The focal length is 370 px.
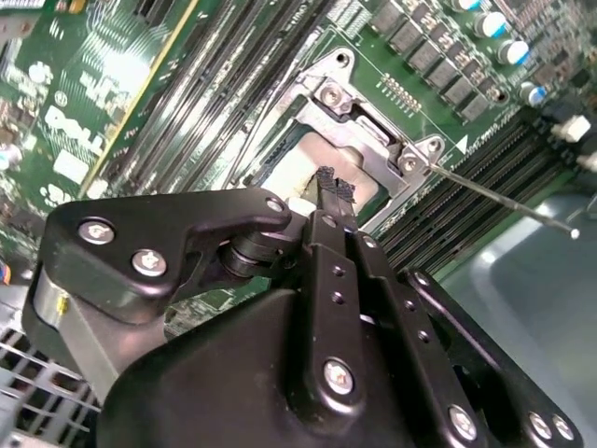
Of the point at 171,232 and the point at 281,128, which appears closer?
the point at 171,232

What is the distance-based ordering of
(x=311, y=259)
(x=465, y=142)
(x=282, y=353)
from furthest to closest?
(x=465, y=142)
(x=311, y=259)
(x=282, y=353)

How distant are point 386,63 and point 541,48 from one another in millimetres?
61

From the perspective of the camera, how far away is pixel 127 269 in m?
0.07

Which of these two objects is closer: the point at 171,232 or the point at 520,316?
the point at 171,232

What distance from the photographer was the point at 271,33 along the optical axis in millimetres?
141

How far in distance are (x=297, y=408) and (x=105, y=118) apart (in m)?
0.15

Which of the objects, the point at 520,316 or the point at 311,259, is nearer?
the point at 311,259

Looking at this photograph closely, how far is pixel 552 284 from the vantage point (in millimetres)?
157

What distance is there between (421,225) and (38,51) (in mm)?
184

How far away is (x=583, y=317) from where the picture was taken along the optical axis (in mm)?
139

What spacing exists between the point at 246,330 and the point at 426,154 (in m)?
0.13

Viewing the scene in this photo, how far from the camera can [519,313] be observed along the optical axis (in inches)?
6.33

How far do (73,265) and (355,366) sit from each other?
5.4 cm

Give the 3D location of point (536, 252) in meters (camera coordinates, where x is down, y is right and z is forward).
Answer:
(0.014, 0.112, 0.172)

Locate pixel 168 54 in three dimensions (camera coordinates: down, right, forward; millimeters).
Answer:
(-55, -42, 120)

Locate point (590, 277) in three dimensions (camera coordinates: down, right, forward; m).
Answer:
(0.022, 0.117, 0.146)

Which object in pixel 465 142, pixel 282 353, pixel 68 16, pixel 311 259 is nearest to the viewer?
pixel 282 353

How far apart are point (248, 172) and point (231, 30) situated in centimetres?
5.8

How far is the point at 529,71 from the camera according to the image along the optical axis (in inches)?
5.86

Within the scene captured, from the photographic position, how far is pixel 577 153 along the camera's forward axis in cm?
15.1

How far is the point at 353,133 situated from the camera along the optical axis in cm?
15.3

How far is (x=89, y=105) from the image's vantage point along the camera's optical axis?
158 millimetres
